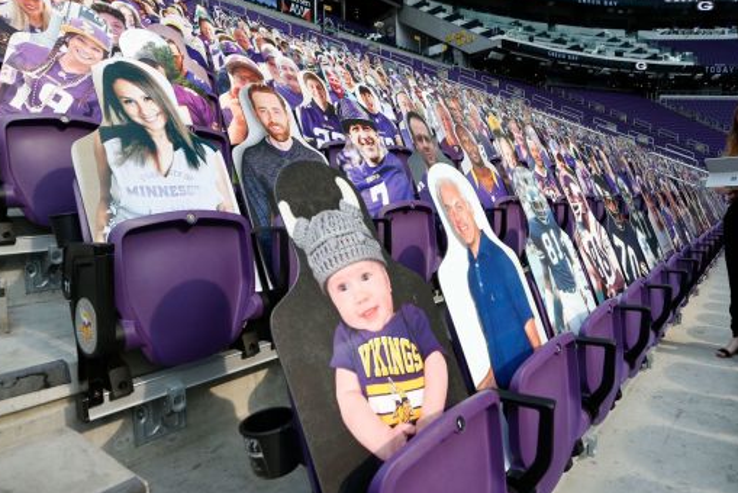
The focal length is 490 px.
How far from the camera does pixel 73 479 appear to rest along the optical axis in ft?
3.46

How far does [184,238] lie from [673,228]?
524 centimetres

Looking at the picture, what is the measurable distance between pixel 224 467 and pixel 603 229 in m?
2.52

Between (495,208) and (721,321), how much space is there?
8.03ft

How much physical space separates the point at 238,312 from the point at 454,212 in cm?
71

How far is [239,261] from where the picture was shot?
5.06 feet

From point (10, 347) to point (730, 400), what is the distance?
2.79m

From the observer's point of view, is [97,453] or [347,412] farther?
[97,453]

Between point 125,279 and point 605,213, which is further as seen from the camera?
point 605,213

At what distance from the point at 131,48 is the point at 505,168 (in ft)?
7.69

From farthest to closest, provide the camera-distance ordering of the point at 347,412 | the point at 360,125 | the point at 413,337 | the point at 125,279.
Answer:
the point at 360,125, the point at 125,279, the point at 413,337, the point at 347,412

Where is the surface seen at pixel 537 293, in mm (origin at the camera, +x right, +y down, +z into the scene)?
(546, 152, 1575)

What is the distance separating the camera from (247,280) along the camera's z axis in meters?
1.55

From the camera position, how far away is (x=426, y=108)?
5.02m

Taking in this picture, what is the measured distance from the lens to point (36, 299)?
1.98 m

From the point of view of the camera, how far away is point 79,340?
1279mm

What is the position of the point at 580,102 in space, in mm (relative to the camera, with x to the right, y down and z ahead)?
(11873, -8073, 26942)

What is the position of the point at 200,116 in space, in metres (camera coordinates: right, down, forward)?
(-0.94, -0.73, 2.82)

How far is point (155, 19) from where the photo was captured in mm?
5336

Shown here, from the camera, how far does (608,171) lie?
5.11 metres

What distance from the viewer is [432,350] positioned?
3.49 feet

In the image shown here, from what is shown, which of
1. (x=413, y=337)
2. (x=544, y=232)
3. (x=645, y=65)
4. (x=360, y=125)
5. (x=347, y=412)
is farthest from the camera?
(x=645, y=65)

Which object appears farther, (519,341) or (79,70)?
(79,70)
